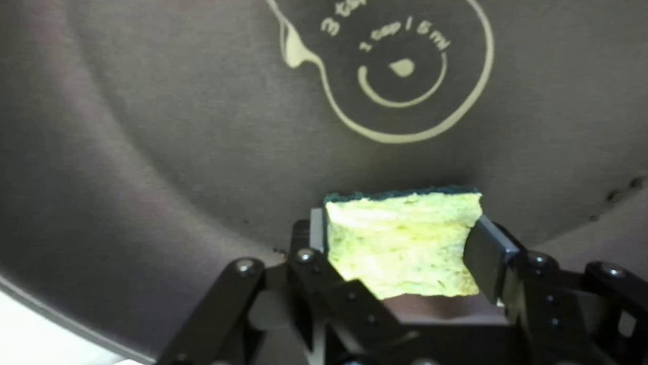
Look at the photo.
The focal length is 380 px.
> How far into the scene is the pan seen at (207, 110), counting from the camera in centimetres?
Approximately 14.6 cm.
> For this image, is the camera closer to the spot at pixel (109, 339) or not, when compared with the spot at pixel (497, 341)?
No.
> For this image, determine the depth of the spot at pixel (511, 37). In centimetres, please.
Approximately 12.3 cm.
